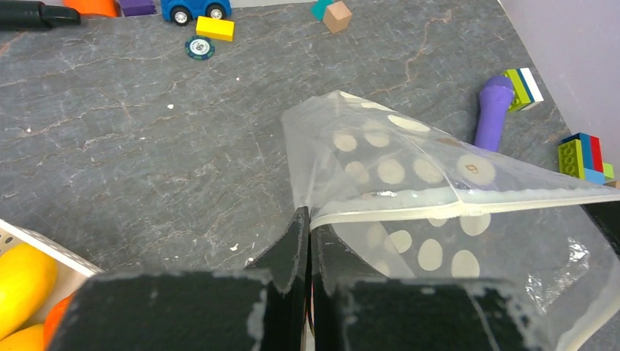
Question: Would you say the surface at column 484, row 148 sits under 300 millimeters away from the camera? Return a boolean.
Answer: False

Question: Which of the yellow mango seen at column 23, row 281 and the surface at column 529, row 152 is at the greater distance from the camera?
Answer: The surface at column 529, row 152.

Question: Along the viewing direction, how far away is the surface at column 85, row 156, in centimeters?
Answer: 37.2 centimeters.

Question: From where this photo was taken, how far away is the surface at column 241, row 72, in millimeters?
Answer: 448 millimeters.

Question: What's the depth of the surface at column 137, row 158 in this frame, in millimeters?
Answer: 383 millimeters.

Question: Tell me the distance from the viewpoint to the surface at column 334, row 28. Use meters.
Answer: 0.498 meters.

